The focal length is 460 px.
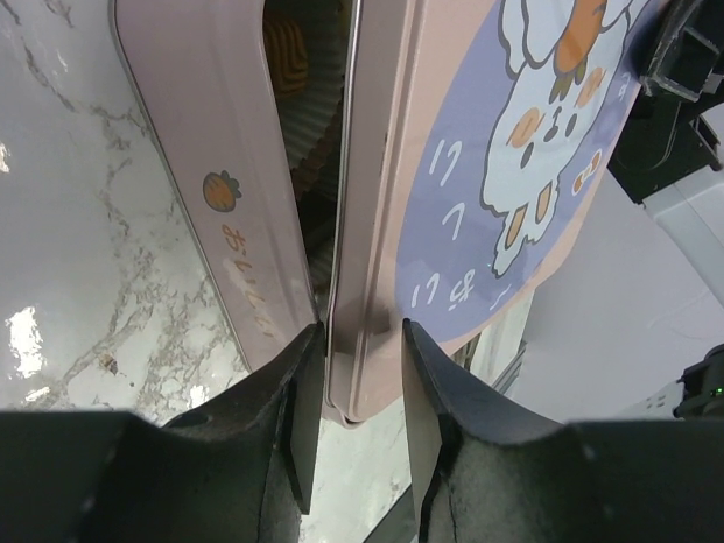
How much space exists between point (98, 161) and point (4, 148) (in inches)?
0.91

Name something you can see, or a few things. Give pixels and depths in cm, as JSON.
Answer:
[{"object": "tin wall", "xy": [208, 145], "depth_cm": 12.9}]

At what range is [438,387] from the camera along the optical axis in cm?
8.9

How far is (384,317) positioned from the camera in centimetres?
14.7

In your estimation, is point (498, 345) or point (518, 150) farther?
point (498, 345)

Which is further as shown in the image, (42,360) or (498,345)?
(498,345)

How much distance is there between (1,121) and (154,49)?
0.04 meters

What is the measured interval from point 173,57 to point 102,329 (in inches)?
3.52

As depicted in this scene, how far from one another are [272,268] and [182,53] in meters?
0.07

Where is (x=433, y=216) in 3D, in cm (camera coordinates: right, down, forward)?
(2.2, -1.7, 14.2)

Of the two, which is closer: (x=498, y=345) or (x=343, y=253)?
(x=343, y=253)

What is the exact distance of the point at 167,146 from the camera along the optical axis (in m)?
0.14

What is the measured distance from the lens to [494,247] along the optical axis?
0.19 meters

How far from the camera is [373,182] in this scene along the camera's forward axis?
0.389ft

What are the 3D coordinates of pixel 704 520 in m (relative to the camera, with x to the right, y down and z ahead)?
(0.023, 0.016, 0.029)

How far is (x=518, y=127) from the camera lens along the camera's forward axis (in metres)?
0.16

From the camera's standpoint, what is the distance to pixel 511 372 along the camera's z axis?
82.2 centimetres

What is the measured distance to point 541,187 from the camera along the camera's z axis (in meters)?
0.20
